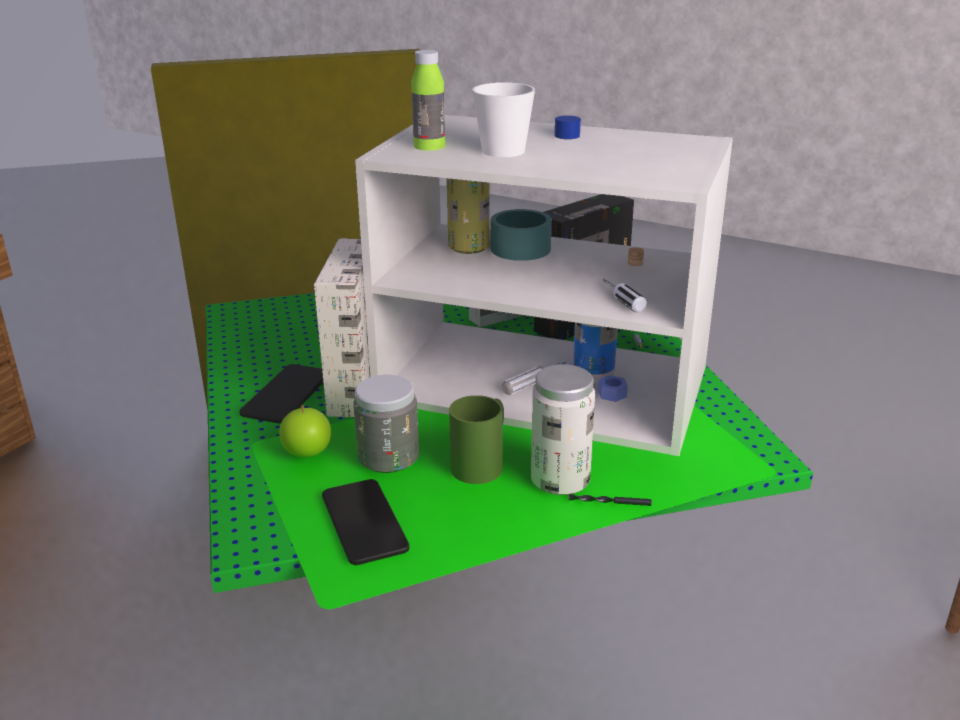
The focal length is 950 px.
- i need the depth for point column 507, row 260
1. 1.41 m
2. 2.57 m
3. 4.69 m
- 1.
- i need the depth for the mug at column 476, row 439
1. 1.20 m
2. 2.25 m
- 1.
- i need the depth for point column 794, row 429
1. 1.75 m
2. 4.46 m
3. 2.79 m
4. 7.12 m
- 3.
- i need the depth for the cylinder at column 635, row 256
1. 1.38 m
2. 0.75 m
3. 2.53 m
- 1.
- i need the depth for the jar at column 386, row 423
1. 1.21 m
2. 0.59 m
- 1.
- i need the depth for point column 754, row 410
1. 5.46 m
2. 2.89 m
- 2.
